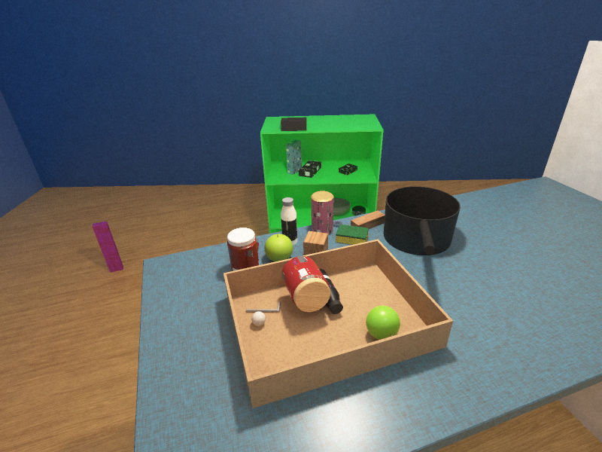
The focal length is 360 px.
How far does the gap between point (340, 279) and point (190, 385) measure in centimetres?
42.4

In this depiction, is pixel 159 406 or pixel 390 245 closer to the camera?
pixel 159 406

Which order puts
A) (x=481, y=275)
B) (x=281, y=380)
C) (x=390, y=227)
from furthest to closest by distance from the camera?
(x=390, y=227) → (x=481, y=275) → (x=281, y=380)

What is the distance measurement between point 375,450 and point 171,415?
348 mm

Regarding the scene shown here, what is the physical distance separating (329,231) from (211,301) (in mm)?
407

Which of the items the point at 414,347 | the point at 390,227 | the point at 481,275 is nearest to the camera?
the point at 414,347

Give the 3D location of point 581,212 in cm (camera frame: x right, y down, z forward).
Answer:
(90.2, -4.5, 117.3)

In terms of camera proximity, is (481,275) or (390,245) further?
(390,245)

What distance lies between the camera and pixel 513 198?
1.264m

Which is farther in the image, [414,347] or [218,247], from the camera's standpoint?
[218,247]

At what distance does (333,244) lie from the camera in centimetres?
106.2

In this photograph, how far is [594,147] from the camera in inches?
47.91

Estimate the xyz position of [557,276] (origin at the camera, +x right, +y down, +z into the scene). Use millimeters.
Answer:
(642, 127, 911)

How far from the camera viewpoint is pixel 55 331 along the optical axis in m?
1.971

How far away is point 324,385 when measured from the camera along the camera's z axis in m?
0.675

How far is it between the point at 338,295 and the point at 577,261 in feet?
2.173

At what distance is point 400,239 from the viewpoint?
100.8 cm

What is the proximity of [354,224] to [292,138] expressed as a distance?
1.262 meters

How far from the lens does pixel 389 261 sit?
895 mm

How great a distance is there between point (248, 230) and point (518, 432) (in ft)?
4.528

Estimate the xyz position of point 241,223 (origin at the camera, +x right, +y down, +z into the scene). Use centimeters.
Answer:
(-46.6, -2.1, 287.5)

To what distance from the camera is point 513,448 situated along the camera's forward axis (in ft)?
4.573

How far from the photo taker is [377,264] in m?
0.964
